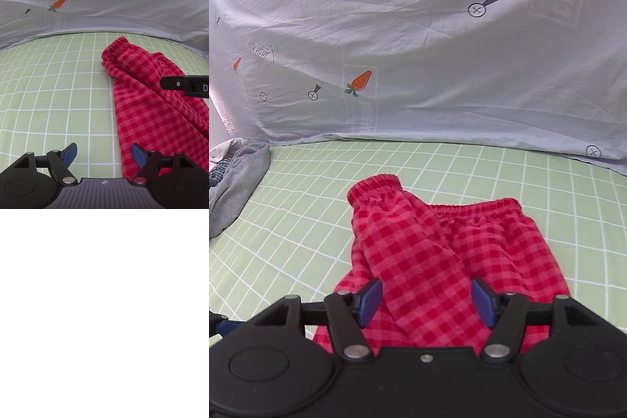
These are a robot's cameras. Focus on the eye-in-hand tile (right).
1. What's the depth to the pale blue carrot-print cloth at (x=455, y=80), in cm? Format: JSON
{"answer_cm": 36.8}
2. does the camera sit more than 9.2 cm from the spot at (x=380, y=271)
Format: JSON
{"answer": true}
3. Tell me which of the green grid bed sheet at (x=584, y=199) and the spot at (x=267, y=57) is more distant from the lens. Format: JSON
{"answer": "spot at (x=267, y=57)"}
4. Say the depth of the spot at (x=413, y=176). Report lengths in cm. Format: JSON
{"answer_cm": 36.7}
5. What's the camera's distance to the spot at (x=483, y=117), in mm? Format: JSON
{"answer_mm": 394}
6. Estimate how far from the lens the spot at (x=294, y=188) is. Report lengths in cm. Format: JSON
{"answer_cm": 41.3}
